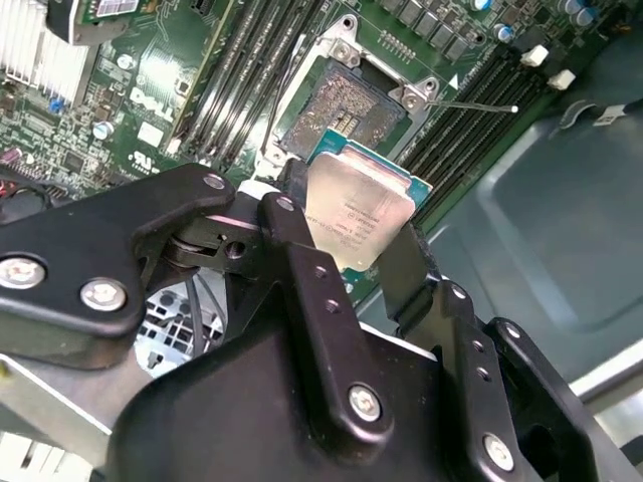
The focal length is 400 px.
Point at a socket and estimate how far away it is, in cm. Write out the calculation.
Pixel: (342, 104)
Edge pixels: (305, 102), (387, 152)
Size in the image = sqrt((387 - 305)^2 + (152 - 102)^2) = 96 px
Physical size ≈ 5.7 cm
Distance from the camera = focal length * physical size / size in the image = 400 * 5.7 / 96 = 23.8 cm
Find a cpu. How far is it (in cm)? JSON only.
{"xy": [357, 217], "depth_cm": 15.0}
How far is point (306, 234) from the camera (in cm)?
10.2
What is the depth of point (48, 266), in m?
0.060
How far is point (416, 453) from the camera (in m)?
0.067
